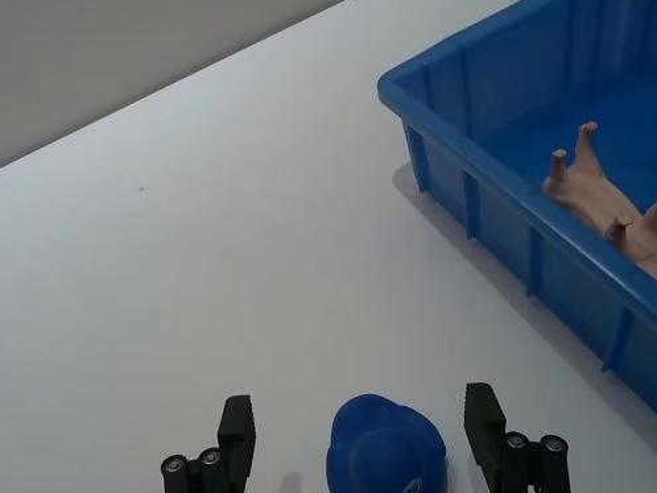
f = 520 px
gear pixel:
No gear visible.
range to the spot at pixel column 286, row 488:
0.221 m.
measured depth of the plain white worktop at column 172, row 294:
0.310 m.
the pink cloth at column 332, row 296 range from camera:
Not in frame.
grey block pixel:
Not in view.
